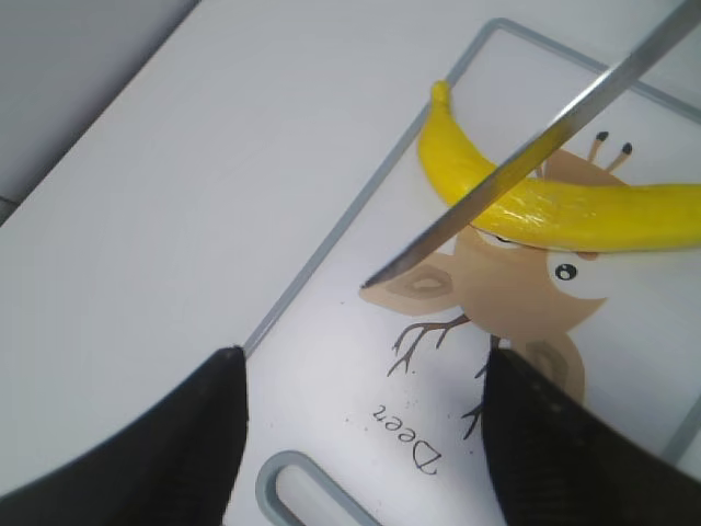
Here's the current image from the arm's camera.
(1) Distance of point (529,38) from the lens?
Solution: approx. 336 mm
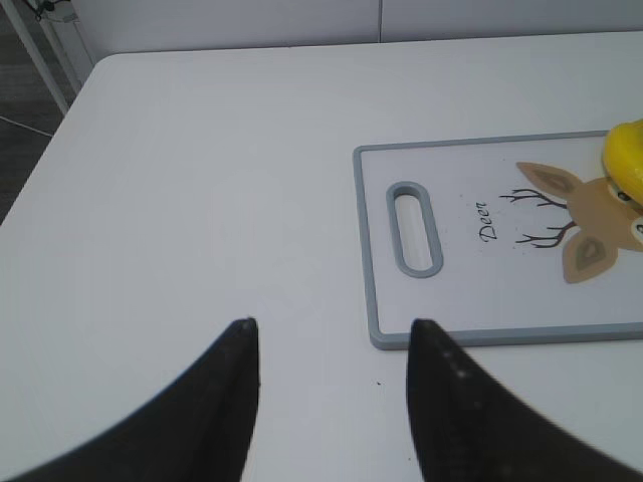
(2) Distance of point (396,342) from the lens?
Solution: approx. 373 mm
